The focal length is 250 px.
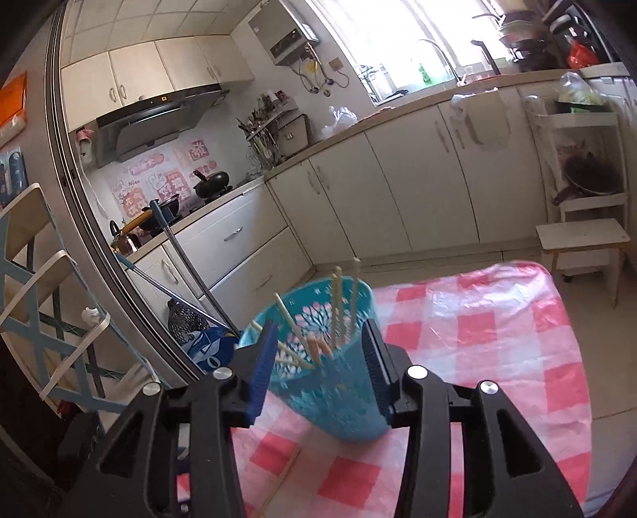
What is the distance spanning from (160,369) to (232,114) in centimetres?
215.0

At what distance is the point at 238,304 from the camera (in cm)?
129.0

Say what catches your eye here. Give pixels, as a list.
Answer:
- chopsticks (337, 307)
- white shelf stool (581, 239)

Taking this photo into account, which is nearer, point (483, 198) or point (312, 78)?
point (483, 198)

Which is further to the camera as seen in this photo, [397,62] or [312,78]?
[312,78]

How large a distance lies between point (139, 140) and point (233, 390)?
189.2 cm

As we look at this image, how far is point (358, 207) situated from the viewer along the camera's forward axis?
127.6 centimetres

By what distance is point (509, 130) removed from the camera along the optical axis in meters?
0.582

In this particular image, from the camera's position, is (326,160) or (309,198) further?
(309,198)

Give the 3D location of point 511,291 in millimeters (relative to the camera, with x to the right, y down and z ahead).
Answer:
(276, 35, 274)

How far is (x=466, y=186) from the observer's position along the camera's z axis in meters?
0.894

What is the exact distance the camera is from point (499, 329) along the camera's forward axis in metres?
0.242

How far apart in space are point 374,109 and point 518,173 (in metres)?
1.046

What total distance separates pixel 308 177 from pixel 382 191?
43.4 cm

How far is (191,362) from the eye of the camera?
23.78 inches

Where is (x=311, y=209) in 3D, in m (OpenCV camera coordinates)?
(-0.050, -0.347, 1.459)

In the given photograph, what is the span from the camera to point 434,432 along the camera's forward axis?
1.73 inches

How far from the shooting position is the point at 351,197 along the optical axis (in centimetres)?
125.9
